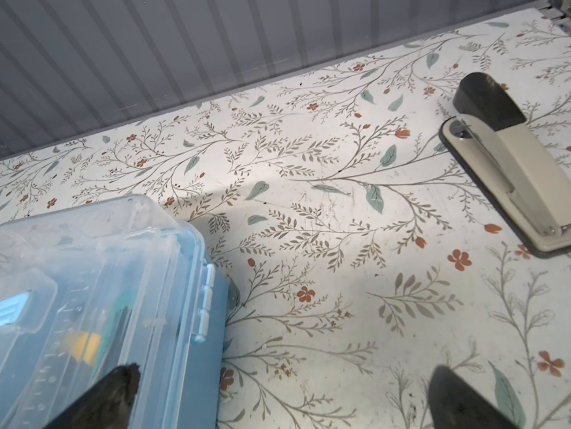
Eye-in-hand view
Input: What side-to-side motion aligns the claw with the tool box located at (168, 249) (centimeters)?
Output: 8.0 centimetres to the left
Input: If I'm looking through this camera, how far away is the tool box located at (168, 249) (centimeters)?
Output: 21.4 centimetres
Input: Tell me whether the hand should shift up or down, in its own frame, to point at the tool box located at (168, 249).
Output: down
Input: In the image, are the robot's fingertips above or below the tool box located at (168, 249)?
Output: below
